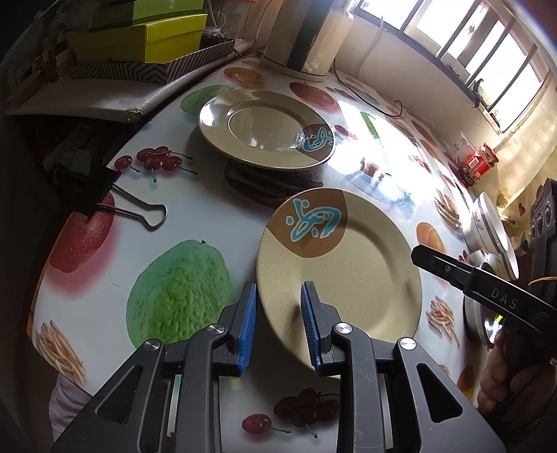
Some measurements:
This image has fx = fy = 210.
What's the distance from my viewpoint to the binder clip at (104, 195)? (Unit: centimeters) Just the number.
13.7
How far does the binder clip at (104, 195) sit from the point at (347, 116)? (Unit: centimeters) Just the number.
35.4
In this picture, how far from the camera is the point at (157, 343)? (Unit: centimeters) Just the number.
6.5
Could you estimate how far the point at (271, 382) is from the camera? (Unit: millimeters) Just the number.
116
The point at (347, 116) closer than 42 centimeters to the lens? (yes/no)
yes
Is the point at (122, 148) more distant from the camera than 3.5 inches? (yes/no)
yes
